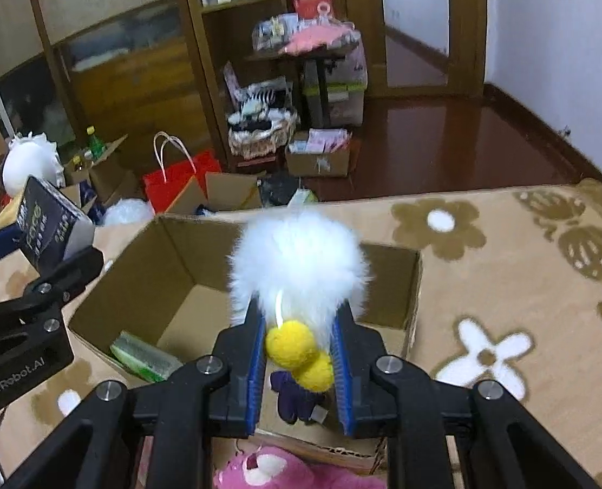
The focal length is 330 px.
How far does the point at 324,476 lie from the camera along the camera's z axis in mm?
182

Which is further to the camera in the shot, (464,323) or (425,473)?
(464,323)

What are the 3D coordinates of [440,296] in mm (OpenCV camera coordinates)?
(139, 54, 311)

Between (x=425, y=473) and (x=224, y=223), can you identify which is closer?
(x=425, y=473)

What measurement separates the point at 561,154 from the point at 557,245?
1316 millimetres

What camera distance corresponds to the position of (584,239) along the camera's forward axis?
315 mm

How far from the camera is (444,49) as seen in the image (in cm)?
159.7

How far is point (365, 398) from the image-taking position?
0.072 meters

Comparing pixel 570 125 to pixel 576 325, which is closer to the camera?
pixel 576 325

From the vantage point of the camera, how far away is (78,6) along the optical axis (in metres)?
0.842

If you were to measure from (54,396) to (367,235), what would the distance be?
420mm

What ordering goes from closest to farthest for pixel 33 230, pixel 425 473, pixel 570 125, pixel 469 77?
pixel 425 473 < pixel 33 230 < pixel 570 125 < pixel 469 77

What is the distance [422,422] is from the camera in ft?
0.194

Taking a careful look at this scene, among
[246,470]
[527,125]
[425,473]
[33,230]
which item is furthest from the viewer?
[527,125]

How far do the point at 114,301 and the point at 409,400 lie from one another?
0.269 meters

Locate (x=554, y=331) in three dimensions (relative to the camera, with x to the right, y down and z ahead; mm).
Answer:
(242, 89, 246)

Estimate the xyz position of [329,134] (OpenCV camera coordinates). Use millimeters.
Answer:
(113, -432, 1262)

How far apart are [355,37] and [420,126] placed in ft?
1.935

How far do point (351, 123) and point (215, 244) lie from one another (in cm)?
137.6

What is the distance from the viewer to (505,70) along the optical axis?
4.855ft

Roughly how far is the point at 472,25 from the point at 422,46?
13.80 inches

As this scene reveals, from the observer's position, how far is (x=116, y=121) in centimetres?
130.5

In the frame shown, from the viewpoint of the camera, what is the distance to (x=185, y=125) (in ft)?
4.400
